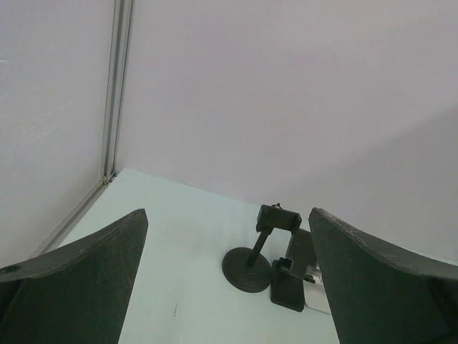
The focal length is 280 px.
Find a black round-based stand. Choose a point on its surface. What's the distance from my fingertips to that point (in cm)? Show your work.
Where the fingertips would meet: pixel (227, 207), depth ≈ 14.9 cm
Black round-based stand: pixel (253, 279), depth ≈ 57.9 cm
Ahead = object depth - fingertip depth = 57.9 - 14.9 = 43.0 cm
Right of the fingertips ≈ 4.8 cm
Down from the fingertips ≈ 20.0 cm
Distance = √(ahead² + right² + down²) = √(43.0² + 4.8² + 20.0²) = 47.7 cm
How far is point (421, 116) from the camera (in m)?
0.677
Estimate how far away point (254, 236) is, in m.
0.712
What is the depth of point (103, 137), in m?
0.711
